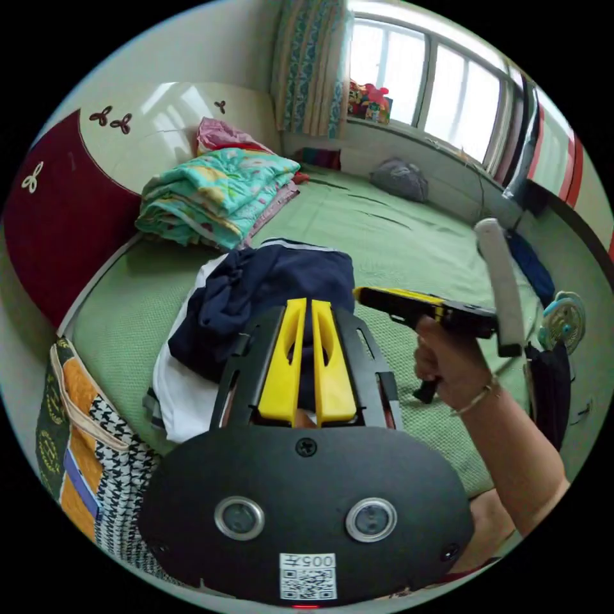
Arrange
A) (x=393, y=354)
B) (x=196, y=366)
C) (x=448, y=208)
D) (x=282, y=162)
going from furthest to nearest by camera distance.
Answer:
(x=448, y=208) > (x=282, y=162) > (x=393, y=354) > (x=196, y=366)

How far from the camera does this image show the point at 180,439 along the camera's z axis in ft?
0.57

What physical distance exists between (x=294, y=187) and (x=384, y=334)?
809mm

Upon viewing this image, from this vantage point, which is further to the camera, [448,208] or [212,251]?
[448,208]

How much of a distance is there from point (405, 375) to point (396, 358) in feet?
0.13

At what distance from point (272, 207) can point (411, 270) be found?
0.54m

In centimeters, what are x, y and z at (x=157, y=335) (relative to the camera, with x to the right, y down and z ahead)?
(-32.2, 4.8, 29.2)

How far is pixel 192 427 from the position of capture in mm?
197

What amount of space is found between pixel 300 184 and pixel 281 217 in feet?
1.60

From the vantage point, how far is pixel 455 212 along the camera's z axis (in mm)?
1149

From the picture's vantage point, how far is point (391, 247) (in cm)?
57.1

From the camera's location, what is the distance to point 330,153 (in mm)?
1136

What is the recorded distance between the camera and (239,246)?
46.1cm

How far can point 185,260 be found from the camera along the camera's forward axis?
16.87 inches

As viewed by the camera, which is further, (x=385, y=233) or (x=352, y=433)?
(x=385, y=233)

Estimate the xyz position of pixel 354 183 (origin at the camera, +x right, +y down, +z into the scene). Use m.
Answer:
(0.317, -0.924, 1.065)

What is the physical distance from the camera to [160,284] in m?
0.37

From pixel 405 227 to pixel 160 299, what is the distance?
0.96 metres

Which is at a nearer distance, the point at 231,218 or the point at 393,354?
the point at 393,354

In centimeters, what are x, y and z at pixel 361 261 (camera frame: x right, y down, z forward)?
(14.9, -14.7, 49.7)

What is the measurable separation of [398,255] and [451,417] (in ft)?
1.64

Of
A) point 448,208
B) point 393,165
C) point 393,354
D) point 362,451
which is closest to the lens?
point 362,451

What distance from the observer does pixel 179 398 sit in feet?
0.70
